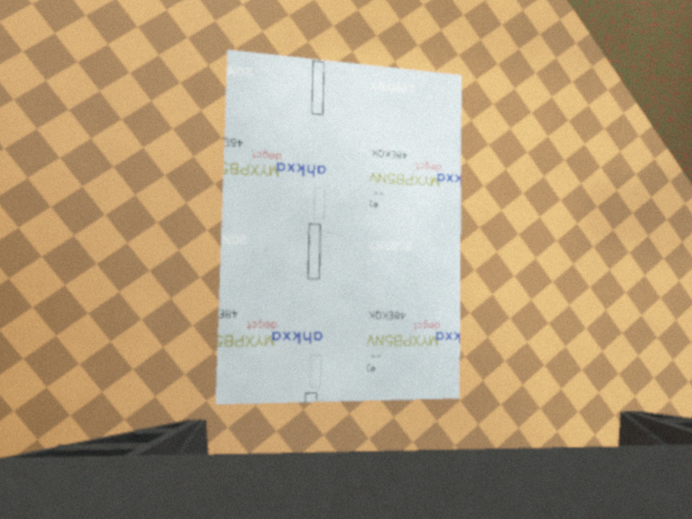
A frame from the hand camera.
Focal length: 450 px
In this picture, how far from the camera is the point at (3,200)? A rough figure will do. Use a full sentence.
Along the camera's viewing axis, the point at (3,200) is 36 cm out.
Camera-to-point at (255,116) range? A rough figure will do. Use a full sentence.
The camera is separated from the point at (255,116) by 39 cm.
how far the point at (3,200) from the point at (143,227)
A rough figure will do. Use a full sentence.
The point at (143,227) lies at a distance from the point at (3,200) of about 10 cm.
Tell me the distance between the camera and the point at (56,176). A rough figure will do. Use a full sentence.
The distance from the camera to the point at (56,176) is 36 cm.
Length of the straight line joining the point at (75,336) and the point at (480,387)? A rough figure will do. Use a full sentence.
The distance separating the point at (75,336) and the point at (480,387) is roughly 34 cm.
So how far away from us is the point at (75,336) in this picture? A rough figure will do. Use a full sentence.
Along the camera's viewing axis, the point at (75,336) is 36 cm out.
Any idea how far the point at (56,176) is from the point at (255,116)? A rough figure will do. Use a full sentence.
The straight-line distance between the point at (56,176) and the point at (255,116) is 16 cm.
